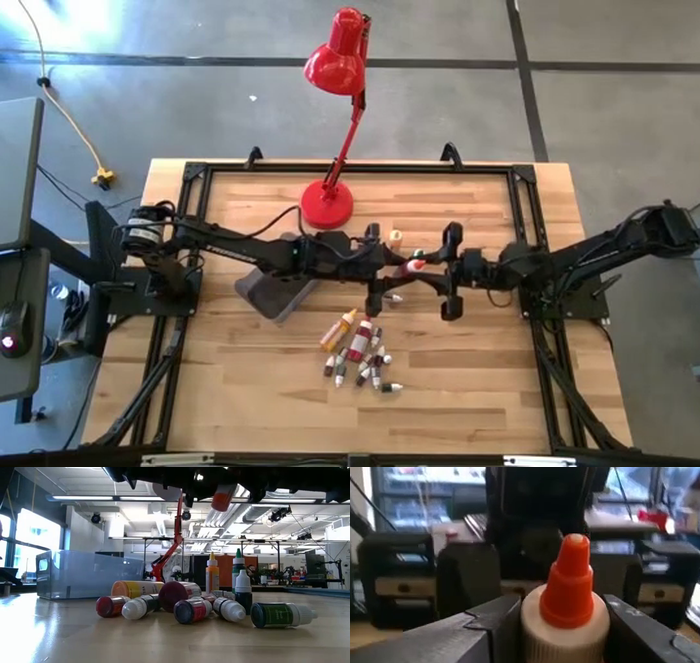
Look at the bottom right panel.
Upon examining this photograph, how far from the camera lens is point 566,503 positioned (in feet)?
0.589

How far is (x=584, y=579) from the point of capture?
0.273 ft

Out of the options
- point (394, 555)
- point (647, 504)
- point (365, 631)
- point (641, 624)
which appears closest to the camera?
point (641, 624)

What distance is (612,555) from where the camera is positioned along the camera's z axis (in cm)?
15.6

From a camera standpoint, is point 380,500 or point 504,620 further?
point 380,500

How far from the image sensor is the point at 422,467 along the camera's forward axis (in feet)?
10.816

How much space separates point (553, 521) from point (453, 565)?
69 mm

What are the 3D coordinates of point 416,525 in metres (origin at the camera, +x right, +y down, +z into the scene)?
(-1.171, -0.434, 3.433)

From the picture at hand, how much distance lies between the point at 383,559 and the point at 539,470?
96 mm

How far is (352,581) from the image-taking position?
64.2 centimetres

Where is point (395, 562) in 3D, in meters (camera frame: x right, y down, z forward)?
(-0.071, -0.002, 0.176)

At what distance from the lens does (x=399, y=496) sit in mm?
3377

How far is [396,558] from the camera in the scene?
0.575ft

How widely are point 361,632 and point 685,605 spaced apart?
1.981 ft

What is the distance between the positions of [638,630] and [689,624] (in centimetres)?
69.2

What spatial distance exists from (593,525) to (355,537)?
0.721 m

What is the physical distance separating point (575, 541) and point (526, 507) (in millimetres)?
103

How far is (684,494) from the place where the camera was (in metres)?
2.631

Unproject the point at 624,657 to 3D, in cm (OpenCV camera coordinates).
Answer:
(2.5, 2.3, 7.9)

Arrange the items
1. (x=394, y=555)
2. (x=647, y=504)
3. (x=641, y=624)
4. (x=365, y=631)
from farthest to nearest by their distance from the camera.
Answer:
(x=647, y=504) → (x=365, y=631) → (x=394, y=555) → (x=641, y=624)

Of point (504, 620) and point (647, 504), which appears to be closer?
point (504, 620)

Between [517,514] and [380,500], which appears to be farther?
[380,500]

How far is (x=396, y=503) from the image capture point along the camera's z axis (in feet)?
11.141
